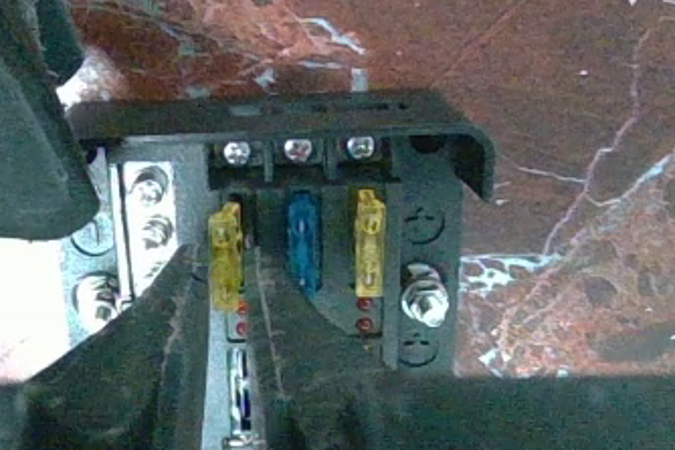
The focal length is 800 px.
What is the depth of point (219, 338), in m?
0.162
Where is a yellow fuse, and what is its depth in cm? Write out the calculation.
Location: (372, 212)
Opposite edges: (369, 190), (369, 295)
Size in the image = 295 − 190 = 105 px
True size ≈ 2.1 cm
Depth = focal length × true size ÷ size in the image = 800 × 2.1 ÷ 105 = 16.0 cm
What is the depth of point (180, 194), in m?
0.155
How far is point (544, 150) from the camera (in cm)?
17.6
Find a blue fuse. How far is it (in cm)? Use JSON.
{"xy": [304, 212], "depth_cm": 15.3}
